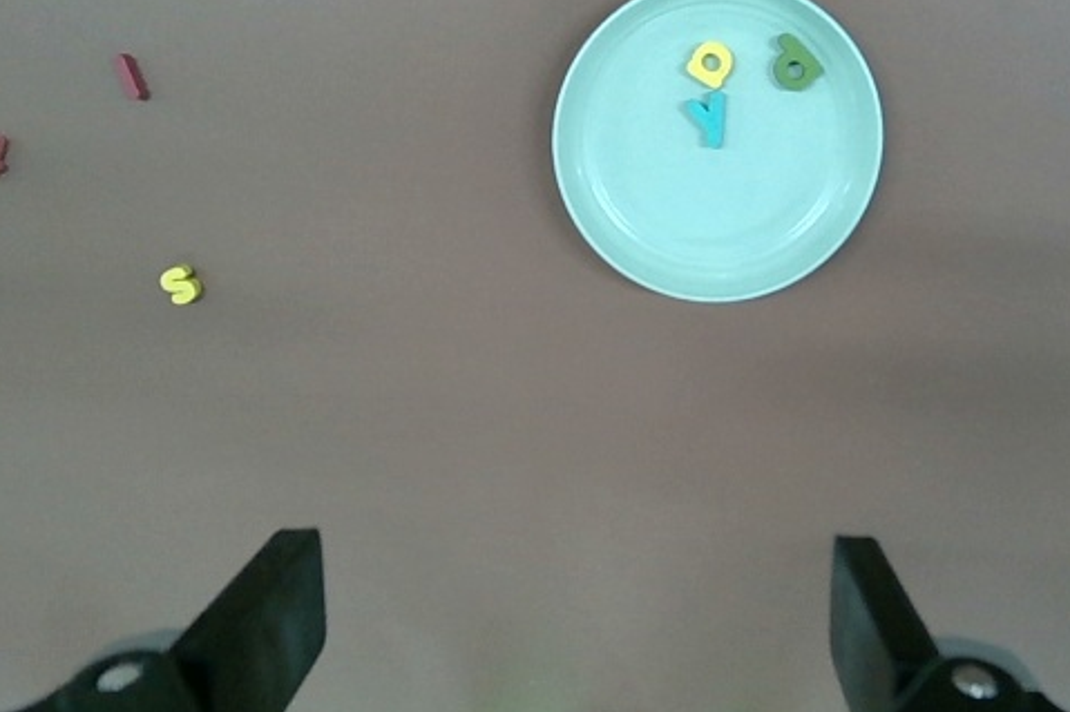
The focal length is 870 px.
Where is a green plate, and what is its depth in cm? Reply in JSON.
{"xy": [707, 217], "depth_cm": 55.5}
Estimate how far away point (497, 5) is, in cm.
52.8
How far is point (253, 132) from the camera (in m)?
0.55
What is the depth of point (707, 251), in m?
0.56
